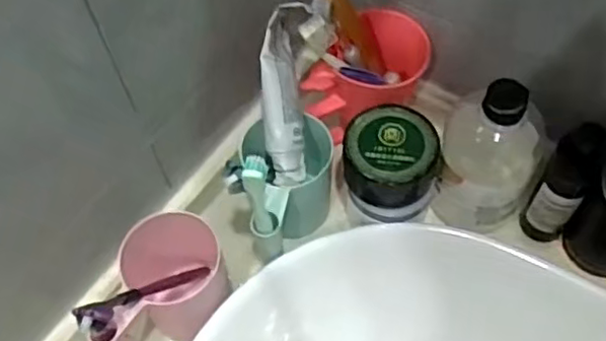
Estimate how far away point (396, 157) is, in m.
0.509
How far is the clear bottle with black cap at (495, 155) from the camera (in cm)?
52.9
